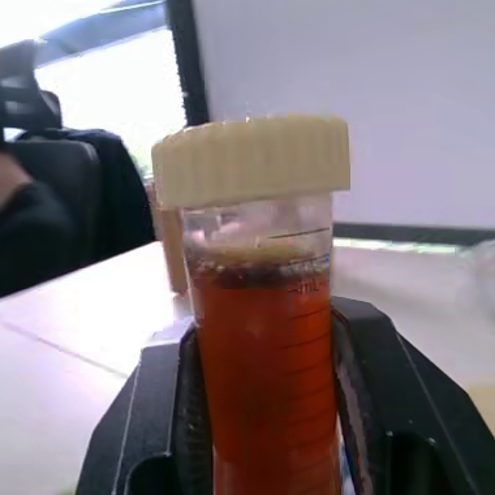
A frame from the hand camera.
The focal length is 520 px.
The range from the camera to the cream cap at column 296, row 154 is 0.073 meters.
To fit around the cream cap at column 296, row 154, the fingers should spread 0.011 meters.
